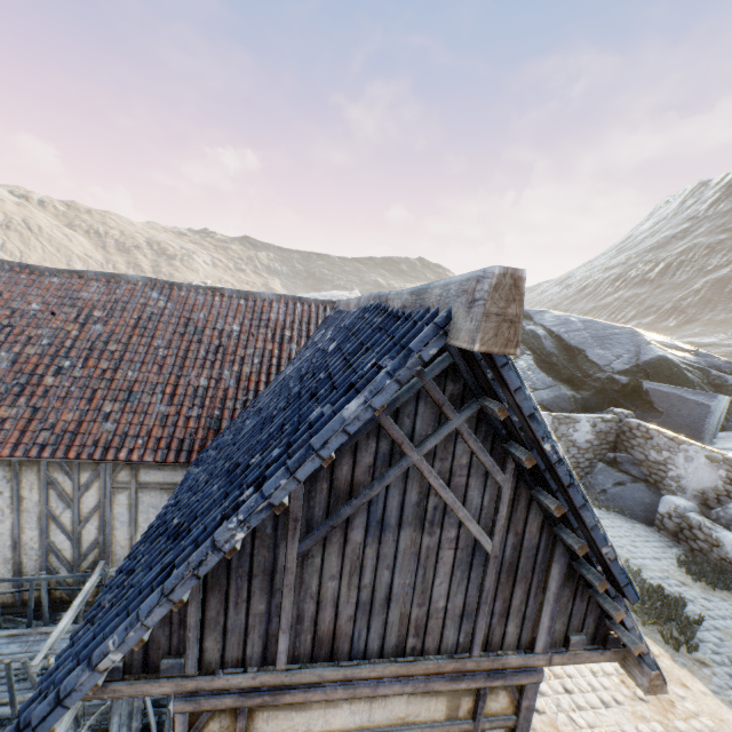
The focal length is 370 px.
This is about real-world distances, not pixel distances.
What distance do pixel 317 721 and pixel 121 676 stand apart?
1.52m

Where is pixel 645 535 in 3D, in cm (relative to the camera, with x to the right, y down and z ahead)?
(877, 533, 1148)

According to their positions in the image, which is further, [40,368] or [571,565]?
[40,368]

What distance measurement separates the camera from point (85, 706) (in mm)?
4770

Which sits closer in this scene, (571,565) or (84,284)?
(571,565)

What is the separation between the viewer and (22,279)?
781 cm

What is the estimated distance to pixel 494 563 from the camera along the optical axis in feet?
9.70

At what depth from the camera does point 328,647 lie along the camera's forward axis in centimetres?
287

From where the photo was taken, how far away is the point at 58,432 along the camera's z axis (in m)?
6.16

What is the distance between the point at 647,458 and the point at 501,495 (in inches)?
545

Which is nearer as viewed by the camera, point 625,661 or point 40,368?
point 625,661

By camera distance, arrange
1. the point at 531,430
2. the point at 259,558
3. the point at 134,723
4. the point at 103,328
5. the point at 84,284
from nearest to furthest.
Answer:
1. the point at 531,430
2. the point at 259,558
3. the point at 134,723
4. the point at 103,328
5. the point at 84,284

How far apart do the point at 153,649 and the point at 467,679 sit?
247 centimetres

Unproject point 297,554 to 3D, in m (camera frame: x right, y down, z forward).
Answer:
(-0.49, 1.36, 2.65)

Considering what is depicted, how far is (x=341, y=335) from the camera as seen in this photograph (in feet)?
14.1

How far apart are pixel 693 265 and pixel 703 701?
9265 centimetres

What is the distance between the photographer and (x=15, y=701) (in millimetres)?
4773

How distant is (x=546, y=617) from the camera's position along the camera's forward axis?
3139 millimetres

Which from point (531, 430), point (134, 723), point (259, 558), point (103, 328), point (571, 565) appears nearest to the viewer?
point (531, 430)

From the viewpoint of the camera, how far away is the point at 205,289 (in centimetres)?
866

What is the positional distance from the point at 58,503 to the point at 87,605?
6.51 ft

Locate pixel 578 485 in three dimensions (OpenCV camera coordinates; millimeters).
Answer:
(1455, 820, 2510)

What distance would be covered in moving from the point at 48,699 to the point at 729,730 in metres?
9.33
